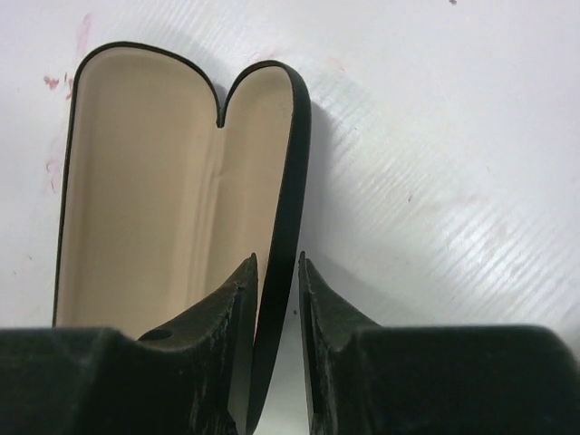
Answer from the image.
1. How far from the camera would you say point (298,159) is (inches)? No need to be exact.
6 inches
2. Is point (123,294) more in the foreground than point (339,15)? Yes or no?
no
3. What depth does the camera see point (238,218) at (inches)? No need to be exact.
7 inches
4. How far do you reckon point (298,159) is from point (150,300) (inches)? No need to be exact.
4 inches
